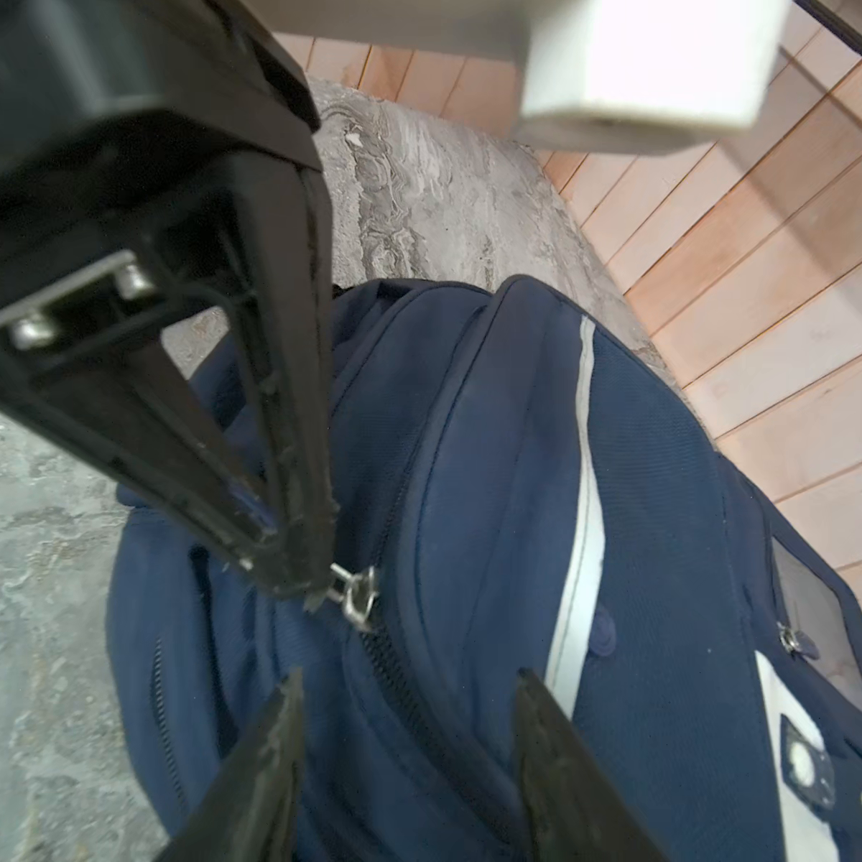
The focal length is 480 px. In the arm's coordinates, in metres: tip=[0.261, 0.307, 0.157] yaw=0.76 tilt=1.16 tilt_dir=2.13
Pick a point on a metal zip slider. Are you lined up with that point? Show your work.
Metal zip slider: pixel (352, 590)
Spot straight below the gripper: (356, 717)
Gap right in the picture ≈ -0.006 m
Gap up in the picture ≈ 0.025 m
Picture right, in the arm's axes = (cos(yaw), sin(yaw)) = (cos(0.76), sin(0.76)) = (0.725, 0.689)
Picture up, in the arm's axes = (-sin(yaw), cos(yaw)) = (-0.689, 0.725)
Move = gap right × picture right + gap up × picture up = -0.006 × (0.725, 0.689) + 0.025 × (-0.689, 0.725) = (-0.022, 0.014) m
New position = tip + move = (0.261, 0.307) + (-0.022, 0.014) = (0.239, 0.321) m
Distance to move = √((-0.022)² + 0.014²) = 0.026 m
Lined up (within 0.02 m)? 0.026 ≥ 0.02, so no
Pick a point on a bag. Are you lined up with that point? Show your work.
Bag: pixel (577, 549)
Spot straight below the gripper: (356, 717)
Gap right in the picture ≈ 0.067 m
Gap up in the picture ≈ 0.046 m
Picture right, in the arm's axes = (cos(yaw), sin(yaw)) = (cos(0.76), sin(0.76)) = (0.725, 0.689)
Picture up, in the arm's axes = (-sin(yaw), cos(yaw)) = (-0.689, 0.725)
Move = gap right × picture right + gap up × picture up = 0.067 × (0.725, 0.689) + 0.046 × (-0.689, 0.725) = (0.017, 0.080) m
New position = tip + move = (0.261, 0.307) + (0.017, 0.080) = (0.278, 0.387) m
Distance to move = √(0.017² + 0.080²) = 0.082 m
Lined up (within 0.02 m)? 0.082 ≥ 0.02, so no
